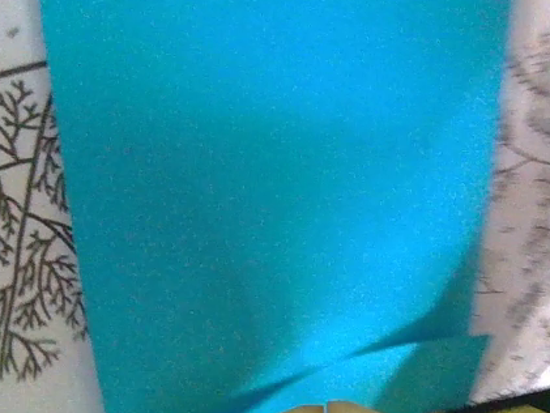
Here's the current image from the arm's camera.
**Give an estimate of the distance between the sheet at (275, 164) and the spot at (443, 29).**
5.0 centimeters.

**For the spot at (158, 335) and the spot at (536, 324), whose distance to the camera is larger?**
The spot at (536, 324).

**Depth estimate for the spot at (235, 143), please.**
9.2 centimeters.

